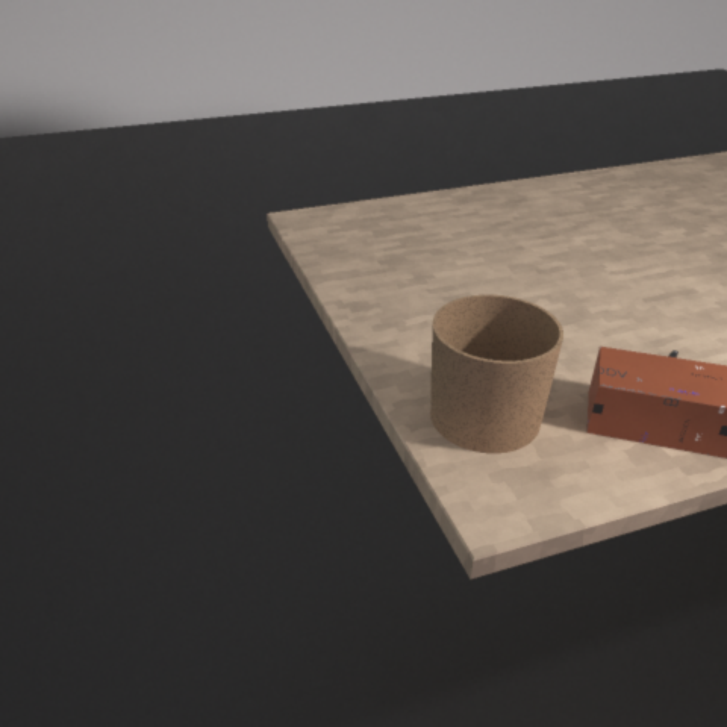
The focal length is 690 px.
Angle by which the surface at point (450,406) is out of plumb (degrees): 3
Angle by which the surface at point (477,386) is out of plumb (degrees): 2
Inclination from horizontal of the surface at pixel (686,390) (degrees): 0
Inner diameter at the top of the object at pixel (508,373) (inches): 5.0
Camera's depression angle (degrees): 35
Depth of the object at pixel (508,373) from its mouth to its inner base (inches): 4.5
